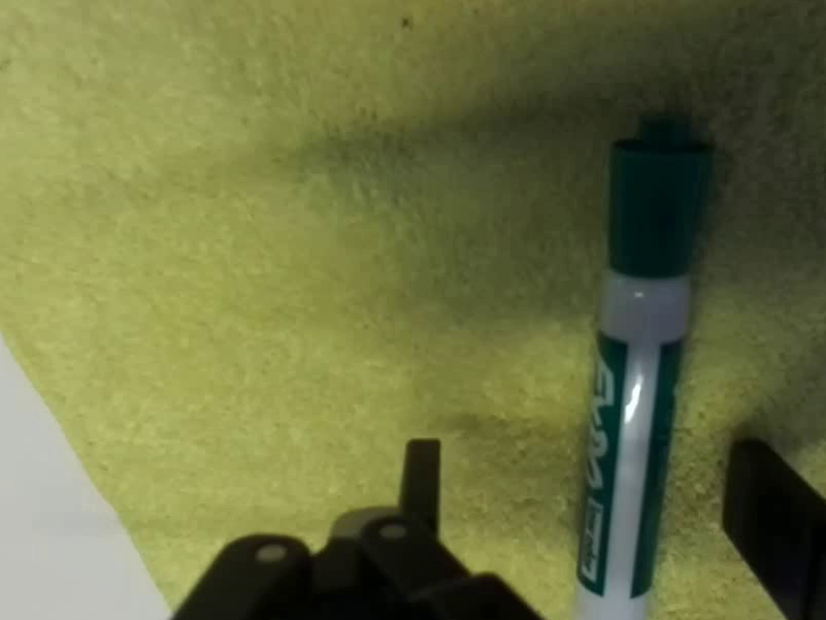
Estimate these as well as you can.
(1) For this photo, is the green towel or the green cap closer to the camera? Answer in JSON.
Solution: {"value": "green cap"}
(2) Roughly how long would you say the green cap is in centimetres? Answer in JSON.
Solution: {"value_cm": 2.9}
(3) I'm about to grab the green cap. How wide is it in centimetres? Answer in JSON.
Solution: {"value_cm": 1.7}
